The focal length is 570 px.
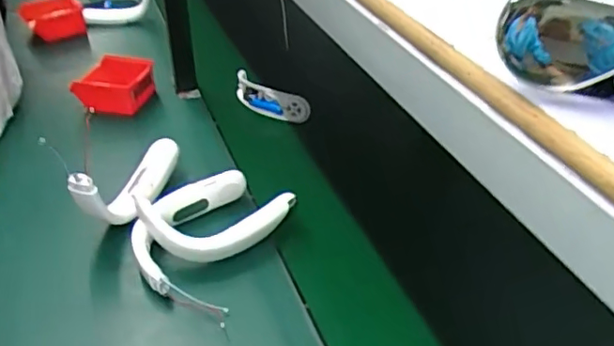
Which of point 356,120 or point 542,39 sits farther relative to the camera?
point 356,120

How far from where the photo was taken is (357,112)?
104.4 cm

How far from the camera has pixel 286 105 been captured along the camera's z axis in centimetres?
112.5

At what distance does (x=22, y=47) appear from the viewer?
1298 mm

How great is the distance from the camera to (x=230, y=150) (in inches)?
46.97

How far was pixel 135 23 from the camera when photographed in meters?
1.34

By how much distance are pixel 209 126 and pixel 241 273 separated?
445mm

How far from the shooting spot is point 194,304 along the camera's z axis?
29.11 inches

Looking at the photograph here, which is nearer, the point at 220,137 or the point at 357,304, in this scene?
the point at 357,304

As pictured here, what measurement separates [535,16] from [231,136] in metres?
0.97

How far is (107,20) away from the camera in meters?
1.36

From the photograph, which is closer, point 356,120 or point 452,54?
point 452,54

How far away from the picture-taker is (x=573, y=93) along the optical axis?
0.861 feet

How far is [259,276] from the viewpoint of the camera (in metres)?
0.77

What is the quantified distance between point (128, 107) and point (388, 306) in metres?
0.66

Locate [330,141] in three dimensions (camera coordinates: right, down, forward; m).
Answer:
(0.045, -0.061, 1.112)

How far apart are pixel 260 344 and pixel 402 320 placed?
0.613ft

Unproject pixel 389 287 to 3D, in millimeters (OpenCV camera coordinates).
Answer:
(111, 154, 771)

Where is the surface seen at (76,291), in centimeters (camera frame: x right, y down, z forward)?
(-31.6, 16.3, 78.4)

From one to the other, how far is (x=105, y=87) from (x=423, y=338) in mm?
720

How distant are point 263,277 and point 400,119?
405 mm

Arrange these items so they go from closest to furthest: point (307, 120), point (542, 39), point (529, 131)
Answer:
point (529, 131) → point (542, 39) → point (307, 120)

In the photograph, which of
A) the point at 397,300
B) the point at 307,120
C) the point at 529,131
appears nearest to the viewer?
the point at 529,131
